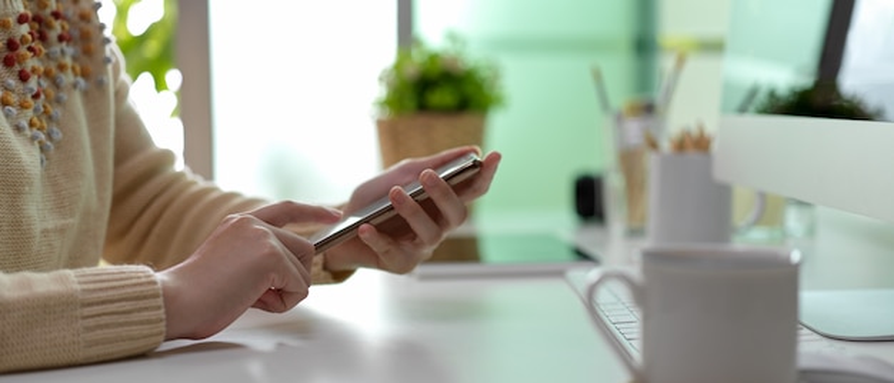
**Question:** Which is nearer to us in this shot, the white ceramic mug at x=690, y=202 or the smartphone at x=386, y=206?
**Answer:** the smartphone

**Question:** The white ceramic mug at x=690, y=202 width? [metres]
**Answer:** about 0.112 metres

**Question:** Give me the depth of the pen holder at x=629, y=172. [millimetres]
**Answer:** about 1953 millimetres

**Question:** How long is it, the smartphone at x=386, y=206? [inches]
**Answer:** about 5.9 inches

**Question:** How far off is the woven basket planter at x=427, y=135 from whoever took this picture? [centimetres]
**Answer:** about 213.7 centimetres

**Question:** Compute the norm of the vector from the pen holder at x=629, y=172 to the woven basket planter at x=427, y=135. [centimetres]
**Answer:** about 30.5 centimetres

